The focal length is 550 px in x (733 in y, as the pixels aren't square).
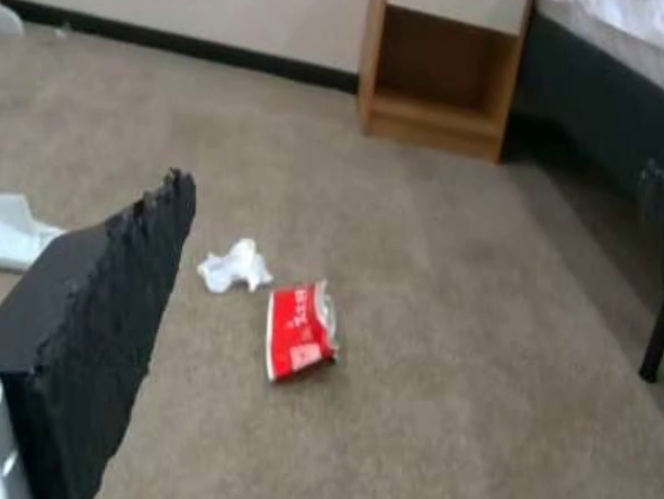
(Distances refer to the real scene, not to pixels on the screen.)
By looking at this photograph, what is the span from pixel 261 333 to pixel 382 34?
841mm

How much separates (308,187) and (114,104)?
524 mm

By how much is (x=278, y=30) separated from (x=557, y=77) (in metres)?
0.865

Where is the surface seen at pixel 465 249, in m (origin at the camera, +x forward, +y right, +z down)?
(1.103, 0.273, -0.001)

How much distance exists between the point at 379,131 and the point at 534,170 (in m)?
0.450

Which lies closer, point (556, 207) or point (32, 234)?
point (32, 234)

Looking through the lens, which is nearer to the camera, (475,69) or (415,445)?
(415,445)

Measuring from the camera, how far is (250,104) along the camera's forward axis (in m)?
1.517

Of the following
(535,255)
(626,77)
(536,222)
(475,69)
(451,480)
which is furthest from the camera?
(475,69)

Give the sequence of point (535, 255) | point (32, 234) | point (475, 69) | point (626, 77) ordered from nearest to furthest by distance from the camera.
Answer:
point (32, 234) < point (626, 77) < point (535, 255) < point (475, 69)

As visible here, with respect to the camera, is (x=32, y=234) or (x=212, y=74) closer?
(x=32, y=234)

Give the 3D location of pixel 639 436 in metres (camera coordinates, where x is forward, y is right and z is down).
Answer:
(0.773, 0.446, 0.204)

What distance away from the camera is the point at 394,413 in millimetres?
733

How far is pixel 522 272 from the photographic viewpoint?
3.539 ft

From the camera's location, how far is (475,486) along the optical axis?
66.6 centimetres

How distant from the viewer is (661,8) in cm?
85.1

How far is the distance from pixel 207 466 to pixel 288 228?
1.566ft

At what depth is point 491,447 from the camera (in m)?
0.716

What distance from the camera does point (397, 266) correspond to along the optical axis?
1015 millimetres

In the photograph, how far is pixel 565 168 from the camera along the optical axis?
1.570m

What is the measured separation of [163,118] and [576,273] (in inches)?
38.40

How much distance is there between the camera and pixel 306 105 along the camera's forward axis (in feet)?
5.198

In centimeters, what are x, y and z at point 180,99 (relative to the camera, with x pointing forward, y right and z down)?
(144.9, -39.4, -29.6)
